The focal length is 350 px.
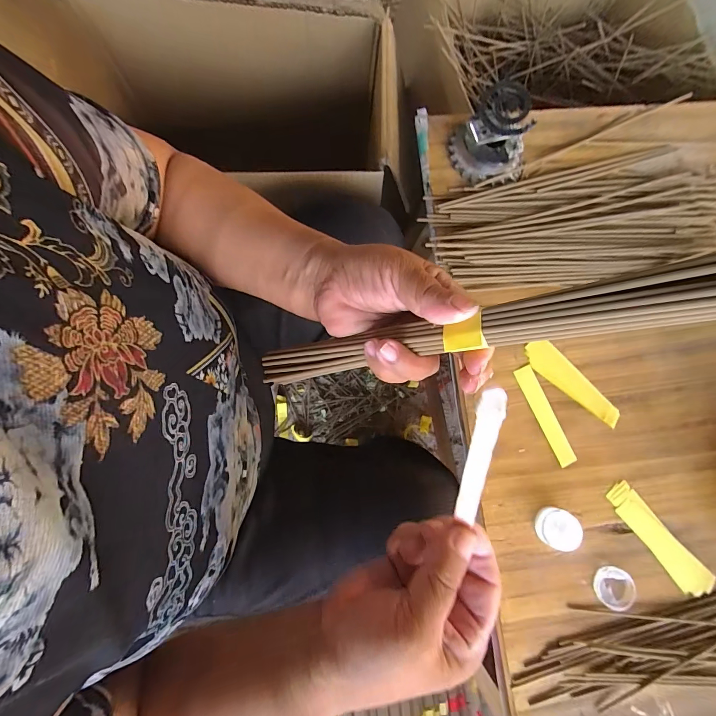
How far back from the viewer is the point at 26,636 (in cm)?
12.8

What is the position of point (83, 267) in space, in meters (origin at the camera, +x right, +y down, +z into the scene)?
(-0.127, -0.042, 0.161)

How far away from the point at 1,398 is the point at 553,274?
46.3cm

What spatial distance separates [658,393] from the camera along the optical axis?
389mm

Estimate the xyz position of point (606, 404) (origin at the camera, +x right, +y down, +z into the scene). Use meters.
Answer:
(0.272, 0.051, 0.380)

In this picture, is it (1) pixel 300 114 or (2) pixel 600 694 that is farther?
(1) pixel 300 114

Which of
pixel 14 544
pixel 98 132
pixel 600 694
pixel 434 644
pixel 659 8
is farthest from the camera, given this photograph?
pixel 659 8

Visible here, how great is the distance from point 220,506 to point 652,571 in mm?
429

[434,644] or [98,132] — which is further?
[98,132]

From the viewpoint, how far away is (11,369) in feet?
0.437

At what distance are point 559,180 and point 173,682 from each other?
1.944 feet

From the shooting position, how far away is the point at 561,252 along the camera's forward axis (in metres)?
0.404

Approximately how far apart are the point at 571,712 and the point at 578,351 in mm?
353

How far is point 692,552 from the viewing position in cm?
36.2

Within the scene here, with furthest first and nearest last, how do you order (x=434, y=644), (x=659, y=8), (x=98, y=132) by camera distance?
(x=659, y=8) > (x=98, y=132) > (x=434, y=644)

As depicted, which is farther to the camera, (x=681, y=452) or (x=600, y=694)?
(x=681, y=452)

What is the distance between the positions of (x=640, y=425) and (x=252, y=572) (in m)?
0.439

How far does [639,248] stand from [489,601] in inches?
16.57

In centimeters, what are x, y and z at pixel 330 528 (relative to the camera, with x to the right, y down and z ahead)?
(-2.8, 17.5, 35.8)

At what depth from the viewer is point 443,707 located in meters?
0.655

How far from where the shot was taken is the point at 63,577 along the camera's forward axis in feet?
0.442

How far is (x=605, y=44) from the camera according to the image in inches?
22.02

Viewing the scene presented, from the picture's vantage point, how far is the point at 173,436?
0.198 meters
